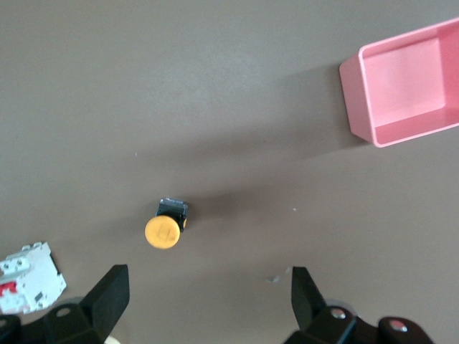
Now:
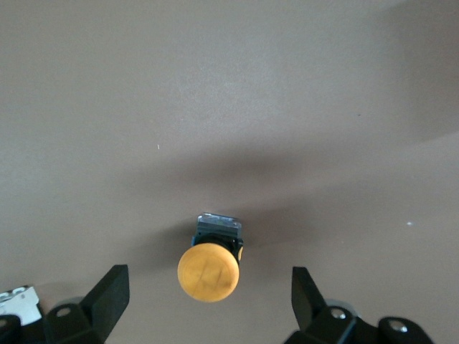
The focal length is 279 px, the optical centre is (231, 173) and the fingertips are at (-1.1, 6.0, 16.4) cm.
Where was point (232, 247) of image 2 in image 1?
[178, 219]
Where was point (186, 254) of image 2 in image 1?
[150, 221]
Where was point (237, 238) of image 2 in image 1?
[183, 214]
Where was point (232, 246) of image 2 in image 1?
[179, 219]
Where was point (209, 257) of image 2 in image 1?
[163, 223]
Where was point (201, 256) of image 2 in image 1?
[158, 223]
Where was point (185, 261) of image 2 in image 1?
[149, 225]
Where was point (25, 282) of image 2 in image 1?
[42, 238]
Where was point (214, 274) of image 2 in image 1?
[165, 233]
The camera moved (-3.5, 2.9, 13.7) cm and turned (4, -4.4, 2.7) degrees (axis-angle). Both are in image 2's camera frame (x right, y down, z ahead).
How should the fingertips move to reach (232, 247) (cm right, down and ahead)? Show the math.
Match in image 1: (178, 219)
Lens distortion: small
Corrected for the turn = (178, 219) rotated by (-4, 4.4, -2.7) degrees = (202, 241)
Shift in x = 202 − 232 = -30 px
Pixels from centre = 202 − 231 = -29 px
Depth = (focal length × move right − pixels from centre × move ahead) / shift = (279 × (-3.5) − (-29) × 13.7) / (-30) = (-976.5 − (-397.3)) / (-30) = -579.2 / (-30) = 19.3 cm
Right of the camera = (x − centre x) × depth / focal length = (232 − 231) × 19.3 / 279 = 0.1 cm
Down from the camera = (y − centre y) × depth / focal length = (247 − 173) × 19.3 / 279 = 5.1 cm
From the fingertips = (right, down, depth) − fingertips = (0.1, 5.1, 19.3) − (-1.1, 6.0, 16.4) = (1.2, -0.9, 2.9) cm
Would closing now pinch that exact spot? no
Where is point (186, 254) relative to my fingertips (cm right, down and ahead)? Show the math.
Match in image 1: (150, 221)
Lens distortion: small, but the point shifts too little to triangulate reliably
Depth ≈ 17.3 cm
Right of the camera = (x − centre x) × depth / focal length = (186 − 231) × 17.3 / 279 = -2.8 cm
Down from the camera = (y − centre y) × depth / focal length = (254 − 173) × 17.3 / 279 = 5.0 cm
From the fingertips = (right, down, depth) − fingertips = (-2.8, 5.0, 17.3) − (-1.1, 6.0, 16.4) = (-1.7, -1.0, 0.9) cm
Would closing now pinch that exact spot? maybe
